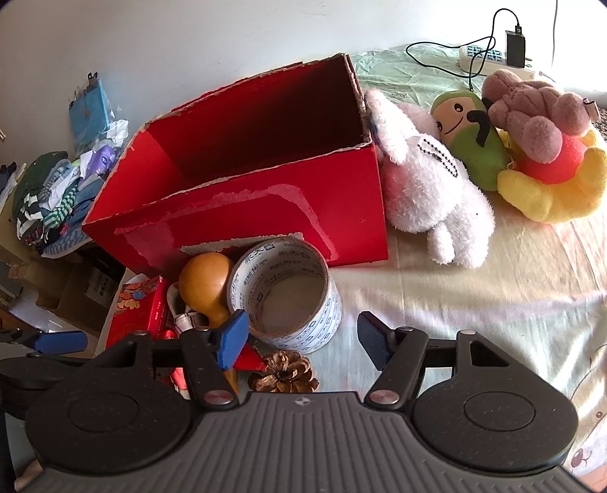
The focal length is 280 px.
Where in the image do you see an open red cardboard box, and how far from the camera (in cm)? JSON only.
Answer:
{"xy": [247, 182], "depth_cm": 17.8}

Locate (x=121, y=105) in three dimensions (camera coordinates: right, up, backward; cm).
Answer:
(-60.2, 46.2, -70.6)

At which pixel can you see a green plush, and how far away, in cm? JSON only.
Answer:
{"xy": [470, 137], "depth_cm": 22.7}

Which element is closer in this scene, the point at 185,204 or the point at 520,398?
the point at 520,398

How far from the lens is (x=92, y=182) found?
1.923 feet

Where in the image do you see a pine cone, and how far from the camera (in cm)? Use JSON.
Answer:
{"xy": [283, 372], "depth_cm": 18.8}

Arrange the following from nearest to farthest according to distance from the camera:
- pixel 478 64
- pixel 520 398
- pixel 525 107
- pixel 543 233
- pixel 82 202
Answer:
1. pixel 520 398
2. pixel 525 107
3. pixel 543 233
4. pixel 478 64
5. pixel 82 202

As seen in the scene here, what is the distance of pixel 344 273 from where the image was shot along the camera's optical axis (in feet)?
0.836

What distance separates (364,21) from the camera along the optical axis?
485 mm

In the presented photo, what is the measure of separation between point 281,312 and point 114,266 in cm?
97.0

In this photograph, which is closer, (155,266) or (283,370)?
(283,370)

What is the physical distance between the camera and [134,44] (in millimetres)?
539

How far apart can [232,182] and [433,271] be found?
17.9 cm

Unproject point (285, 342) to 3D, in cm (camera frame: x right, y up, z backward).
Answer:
(-1.3, -6.7, -18.9)

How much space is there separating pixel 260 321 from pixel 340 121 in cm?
25.3

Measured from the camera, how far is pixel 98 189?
56.6 cm

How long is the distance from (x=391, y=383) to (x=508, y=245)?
0.234m

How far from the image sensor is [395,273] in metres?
0.241

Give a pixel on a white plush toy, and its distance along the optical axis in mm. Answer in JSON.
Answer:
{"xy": [429, 182], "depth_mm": 181}

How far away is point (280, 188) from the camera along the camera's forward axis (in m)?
0.182

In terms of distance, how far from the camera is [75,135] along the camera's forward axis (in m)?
0.705
